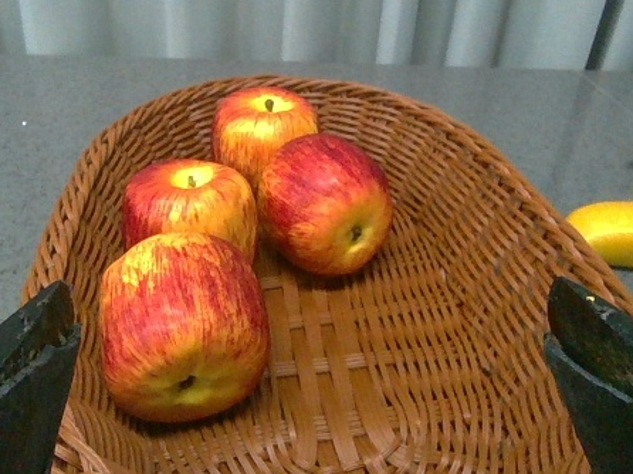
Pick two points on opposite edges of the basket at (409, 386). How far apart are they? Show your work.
Physical size ≈ 24.0 cm
Edges: (24, 288), (625, 288)
Size in pixels = 625 − 24 = 601 px
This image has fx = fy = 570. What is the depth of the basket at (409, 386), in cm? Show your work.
Depth = focal length × physical size / size in pixels = 570 × 24.0 / 601 = 22.8 cm
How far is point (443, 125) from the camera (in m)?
0.355
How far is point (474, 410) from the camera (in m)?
0.238
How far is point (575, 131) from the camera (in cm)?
50.7
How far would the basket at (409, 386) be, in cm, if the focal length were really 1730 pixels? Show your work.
Depth = focal length × physical size / size in pixels = 1730 × 24.0 / 601 = 69.1 cm
